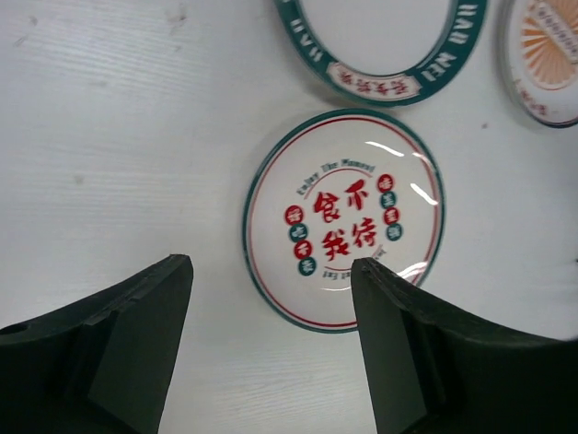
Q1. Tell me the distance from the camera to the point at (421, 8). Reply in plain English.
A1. It's roughly 31 centimetres from the lens.

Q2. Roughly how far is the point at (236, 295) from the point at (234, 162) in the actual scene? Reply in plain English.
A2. I'd say 11 centimetres.

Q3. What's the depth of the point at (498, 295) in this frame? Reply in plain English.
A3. 42 centimetres.

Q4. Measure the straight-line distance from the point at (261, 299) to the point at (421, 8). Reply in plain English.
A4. approx 29 centimetres

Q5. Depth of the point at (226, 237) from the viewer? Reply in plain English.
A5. 30 centimetres, roughly.

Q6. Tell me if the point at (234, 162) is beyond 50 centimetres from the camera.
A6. No.

